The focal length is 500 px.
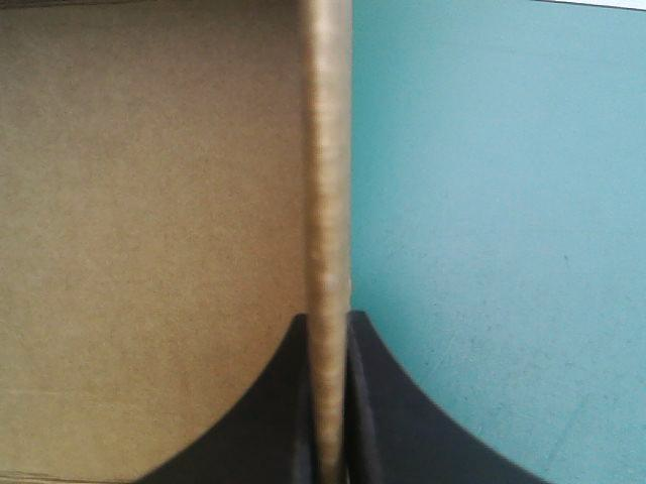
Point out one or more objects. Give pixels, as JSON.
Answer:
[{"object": "cover", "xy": [327, 202]}]

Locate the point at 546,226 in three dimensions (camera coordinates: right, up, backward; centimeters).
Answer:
(15.7, -0.5, -35.1)

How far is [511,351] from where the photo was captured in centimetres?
32.7

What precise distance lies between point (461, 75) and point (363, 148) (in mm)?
100

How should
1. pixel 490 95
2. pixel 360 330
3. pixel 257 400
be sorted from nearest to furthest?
pixel 257 400, pixel 360 330, pixel 490 95

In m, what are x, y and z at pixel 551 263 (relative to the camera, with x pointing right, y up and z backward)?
(0.156, -0.031, -0.341)

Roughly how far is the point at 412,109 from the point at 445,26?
3.29 inches

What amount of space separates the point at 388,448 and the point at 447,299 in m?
0.291

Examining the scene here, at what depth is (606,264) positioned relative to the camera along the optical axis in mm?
335

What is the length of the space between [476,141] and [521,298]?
0.404 ft

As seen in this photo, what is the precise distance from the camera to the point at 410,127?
1.307 feet

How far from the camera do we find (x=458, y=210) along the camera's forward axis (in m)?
0.367

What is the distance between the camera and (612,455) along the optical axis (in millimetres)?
296

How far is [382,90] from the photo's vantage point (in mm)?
415

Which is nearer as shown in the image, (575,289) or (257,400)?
(257,400)

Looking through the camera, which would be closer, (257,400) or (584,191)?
(257,400)

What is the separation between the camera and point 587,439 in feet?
0.989

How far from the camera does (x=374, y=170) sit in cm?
39.1
